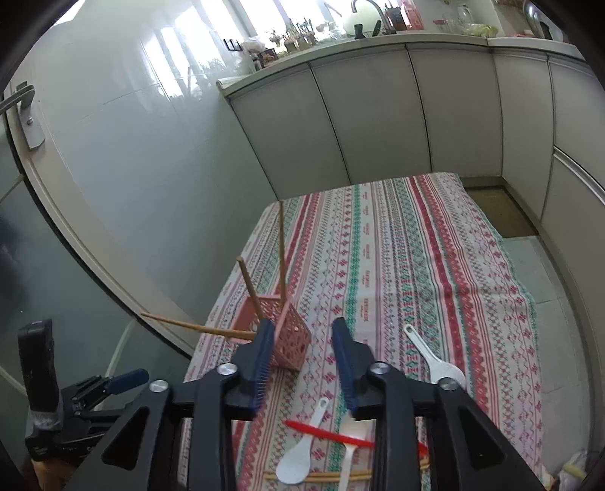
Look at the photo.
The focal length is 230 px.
[request] Camera-to-surface at x=390, y=125 range? Answer in cm. Roughly is fine.
[reply] 81 centimeters.
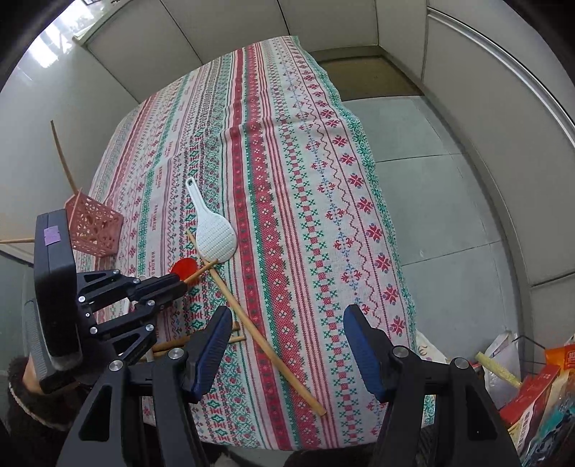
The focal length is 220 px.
[request] Camera-to-surface at x=318, y=279 range? Answer in cm. Roughly is fine.
[reply] 20 centimeters.
